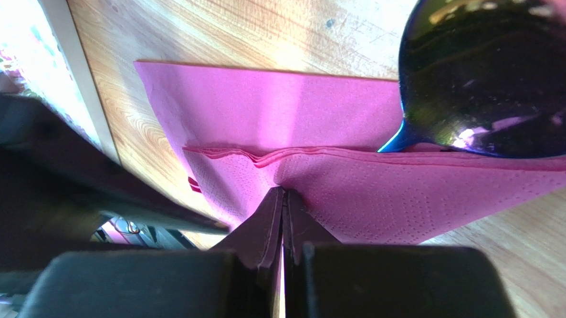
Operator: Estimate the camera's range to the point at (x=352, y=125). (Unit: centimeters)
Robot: 9.9 cm
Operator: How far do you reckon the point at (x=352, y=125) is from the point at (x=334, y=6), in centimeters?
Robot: 3.6 cm
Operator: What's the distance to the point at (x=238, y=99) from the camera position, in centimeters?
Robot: 13.1 cm
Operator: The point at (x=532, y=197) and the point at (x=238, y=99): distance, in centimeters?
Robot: 10.4 cm
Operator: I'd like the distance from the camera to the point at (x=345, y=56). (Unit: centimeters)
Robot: 8.9 cm
